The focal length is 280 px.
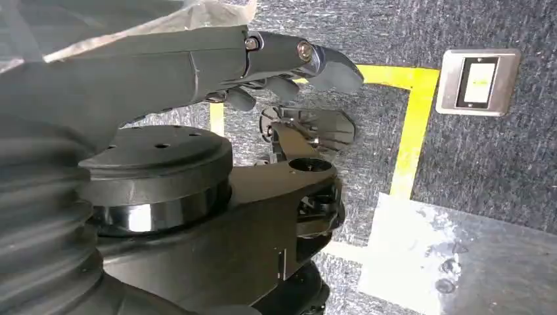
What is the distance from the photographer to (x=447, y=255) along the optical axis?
0.616 m

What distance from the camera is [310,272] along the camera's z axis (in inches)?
14.26

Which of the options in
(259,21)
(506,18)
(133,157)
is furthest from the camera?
(259,21)

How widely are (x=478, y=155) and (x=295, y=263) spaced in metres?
0.468

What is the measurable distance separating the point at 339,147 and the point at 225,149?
0.474 meters

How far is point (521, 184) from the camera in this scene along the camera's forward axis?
1.714ft

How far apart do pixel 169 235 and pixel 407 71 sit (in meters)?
0.531

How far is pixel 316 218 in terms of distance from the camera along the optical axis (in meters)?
0.266

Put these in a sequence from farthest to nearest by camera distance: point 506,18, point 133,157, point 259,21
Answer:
point 259,21 → point 506,18 → point 133,157

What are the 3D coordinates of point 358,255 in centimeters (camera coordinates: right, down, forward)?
(18.8, 24.2, 70.1)

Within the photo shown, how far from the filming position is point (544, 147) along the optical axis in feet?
1.618

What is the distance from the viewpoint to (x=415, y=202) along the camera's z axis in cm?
61.0

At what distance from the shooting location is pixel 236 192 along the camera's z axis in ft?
0.722

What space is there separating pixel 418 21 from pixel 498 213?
15.96 inches

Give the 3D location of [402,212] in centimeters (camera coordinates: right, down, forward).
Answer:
(26.6, 11.9, 62.8)

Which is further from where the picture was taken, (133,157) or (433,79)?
(433,79)

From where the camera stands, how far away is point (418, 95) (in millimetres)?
547

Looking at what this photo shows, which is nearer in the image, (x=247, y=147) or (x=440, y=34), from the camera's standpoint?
(x=440, y=34)

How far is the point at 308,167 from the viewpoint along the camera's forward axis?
31.5cm

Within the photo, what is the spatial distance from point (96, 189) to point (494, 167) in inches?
24.90

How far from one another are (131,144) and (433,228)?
2.064 ft

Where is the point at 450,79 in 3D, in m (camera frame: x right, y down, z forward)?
(0.309, -0.147, 0.517)
